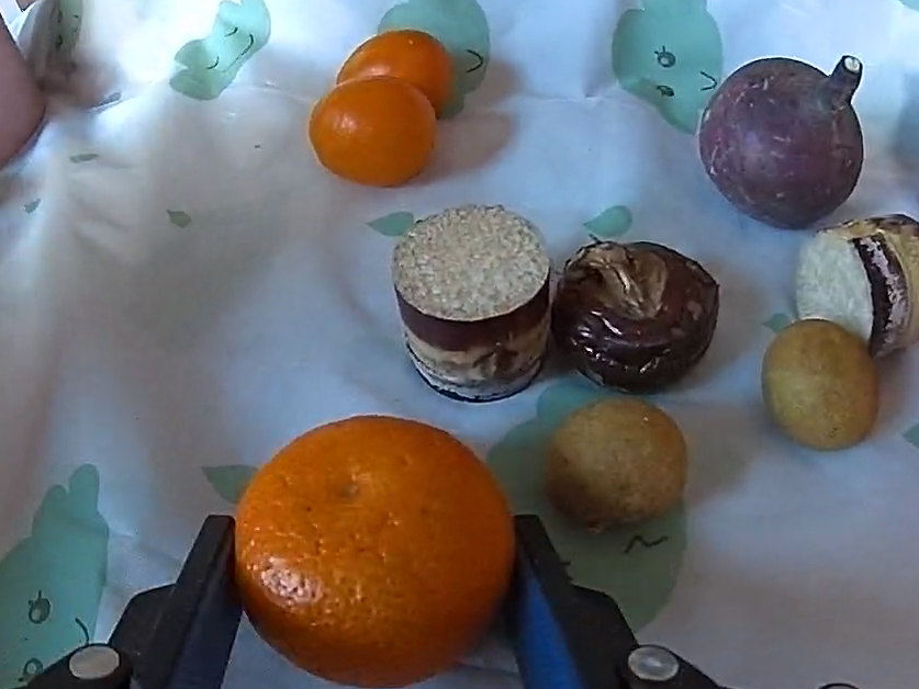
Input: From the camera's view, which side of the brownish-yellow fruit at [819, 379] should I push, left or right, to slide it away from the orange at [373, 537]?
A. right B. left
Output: B.
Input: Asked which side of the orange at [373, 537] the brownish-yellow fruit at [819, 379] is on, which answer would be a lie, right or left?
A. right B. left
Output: B.
